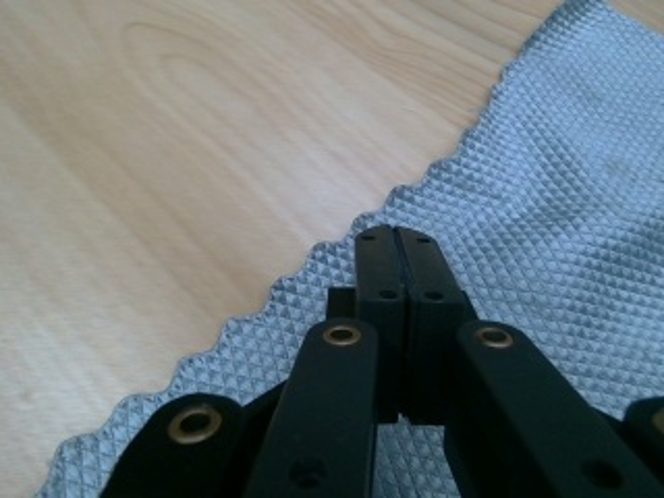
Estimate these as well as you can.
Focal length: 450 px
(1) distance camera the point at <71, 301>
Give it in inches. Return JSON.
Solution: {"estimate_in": 4.4}
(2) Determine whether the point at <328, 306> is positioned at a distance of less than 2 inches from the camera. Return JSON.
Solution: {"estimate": false}
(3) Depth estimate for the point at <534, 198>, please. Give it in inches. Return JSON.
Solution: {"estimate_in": 4.2}
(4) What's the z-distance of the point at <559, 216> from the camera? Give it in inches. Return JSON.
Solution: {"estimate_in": 4.0}
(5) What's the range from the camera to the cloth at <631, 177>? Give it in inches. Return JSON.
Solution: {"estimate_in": 4.3}
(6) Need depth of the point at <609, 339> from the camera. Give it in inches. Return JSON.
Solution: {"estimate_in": 3.6}
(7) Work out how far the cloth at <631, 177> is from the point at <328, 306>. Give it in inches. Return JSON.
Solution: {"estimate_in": 3.3}
